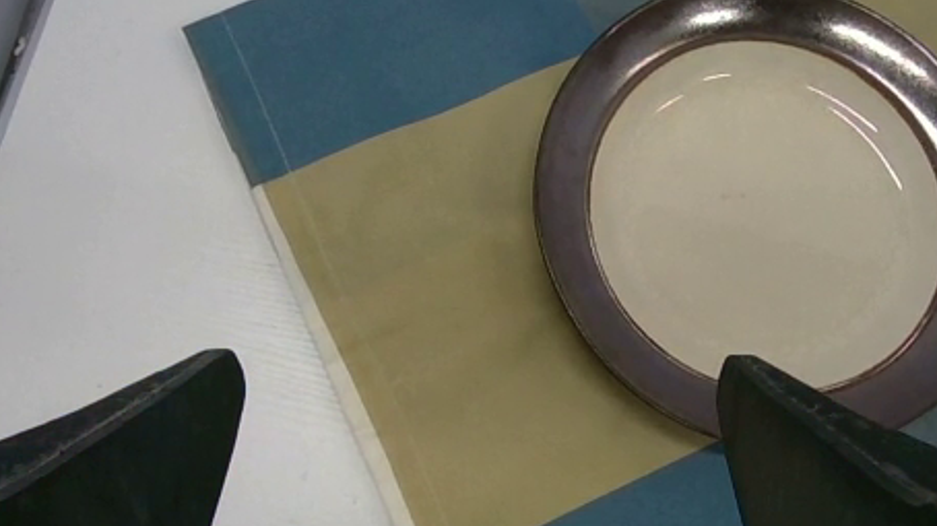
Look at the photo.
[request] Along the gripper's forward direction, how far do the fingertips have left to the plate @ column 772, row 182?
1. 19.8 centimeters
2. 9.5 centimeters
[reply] 1
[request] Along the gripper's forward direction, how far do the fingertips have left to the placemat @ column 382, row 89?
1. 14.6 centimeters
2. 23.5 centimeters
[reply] 2
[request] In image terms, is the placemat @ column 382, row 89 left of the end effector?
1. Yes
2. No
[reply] 1
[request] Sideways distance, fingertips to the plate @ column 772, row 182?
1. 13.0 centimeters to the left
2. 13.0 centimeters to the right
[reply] 2
